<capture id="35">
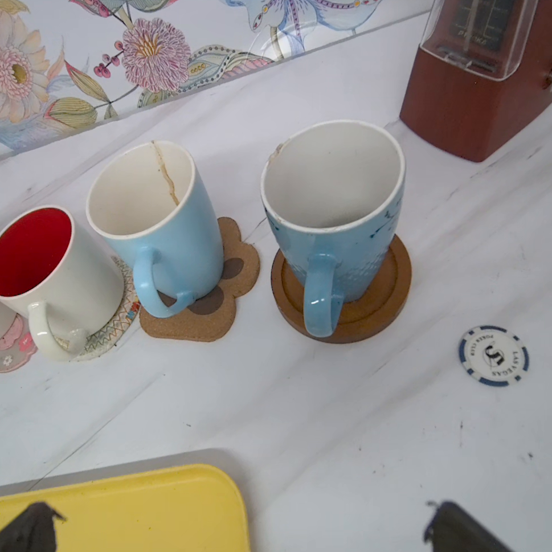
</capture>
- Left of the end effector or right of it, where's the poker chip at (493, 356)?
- Right
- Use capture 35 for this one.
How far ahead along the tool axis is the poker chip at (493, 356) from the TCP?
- 15.2 cm
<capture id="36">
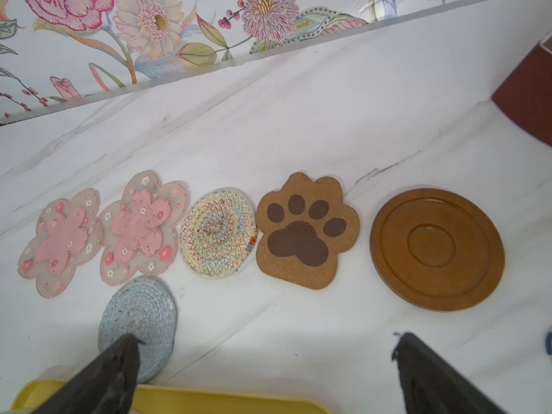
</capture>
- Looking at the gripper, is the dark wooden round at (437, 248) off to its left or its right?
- Right
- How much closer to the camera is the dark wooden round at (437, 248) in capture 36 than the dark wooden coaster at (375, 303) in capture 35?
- 4.0 cm
